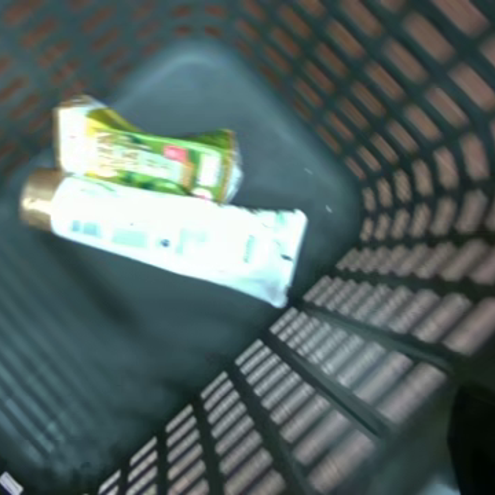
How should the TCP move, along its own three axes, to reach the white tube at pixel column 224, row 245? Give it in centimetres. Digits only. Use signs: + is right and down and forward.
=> [1, 7, 23]
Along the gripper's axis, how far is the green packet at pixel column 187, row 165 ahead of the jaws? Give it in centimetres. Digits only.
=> 24
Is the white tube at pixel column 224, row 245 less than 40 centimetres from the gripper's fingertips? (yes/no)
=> yes
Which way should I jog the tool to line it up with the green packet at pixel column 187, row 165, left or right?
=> left
